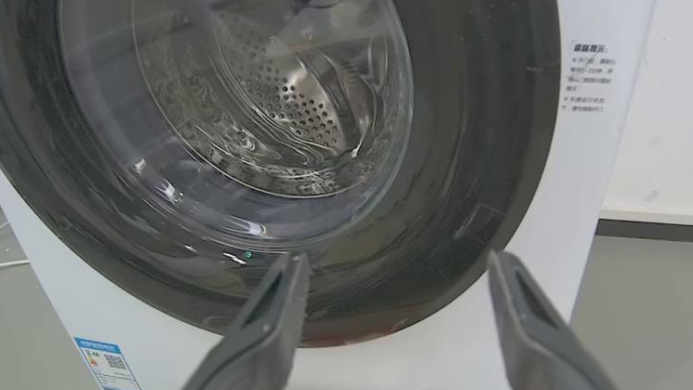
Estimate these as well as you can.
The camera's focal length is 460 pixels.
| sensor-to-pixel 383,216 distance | 38.7 centimeters |
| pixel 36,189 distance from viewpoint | 45.9 centimeters |
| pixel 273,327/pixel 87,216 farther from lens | pixel 87,216 |
